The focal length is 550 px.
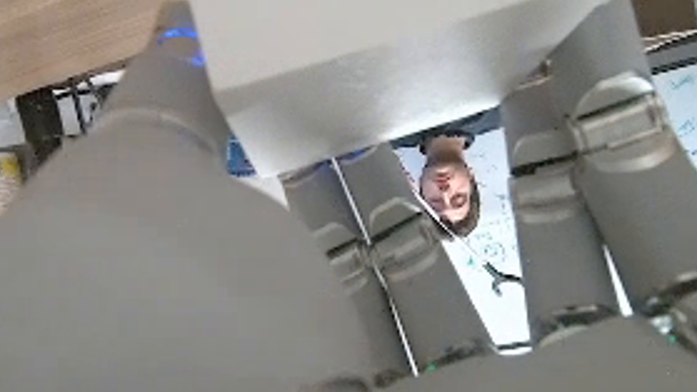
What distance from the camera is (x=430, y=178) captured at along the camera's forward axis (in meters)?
1.714

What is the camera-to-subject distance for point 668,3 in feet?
3.201

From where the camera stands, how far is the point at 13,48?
48.7 cm

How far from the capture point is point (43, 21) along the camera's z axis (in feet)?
1.464

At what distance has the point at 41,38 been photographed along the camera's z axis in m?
0.481
